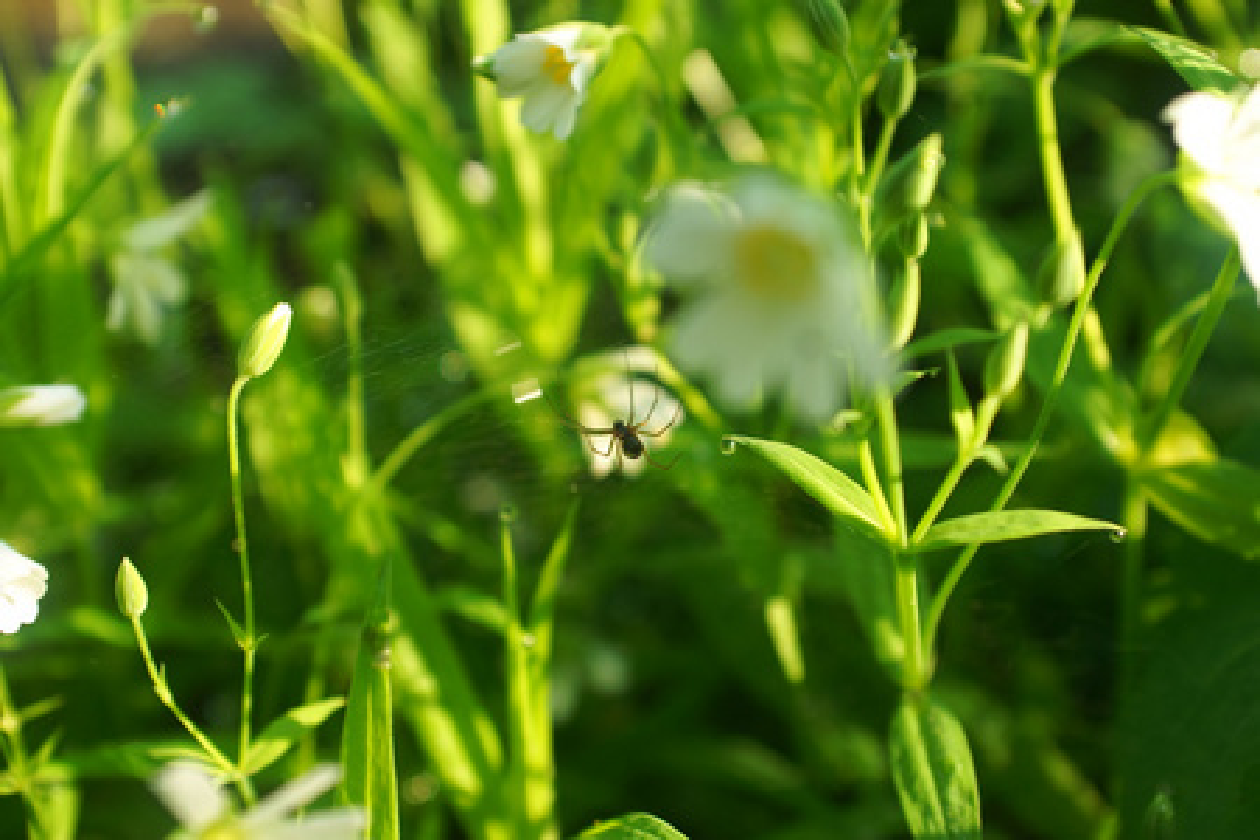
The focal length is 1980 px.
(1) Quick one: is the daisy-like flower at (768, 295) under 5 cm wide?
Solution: yes
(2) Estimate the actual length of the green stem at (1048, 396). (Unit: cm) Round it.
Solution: 5 cm
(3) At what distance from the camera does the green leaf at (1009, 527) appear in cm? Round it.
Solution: 19 cm
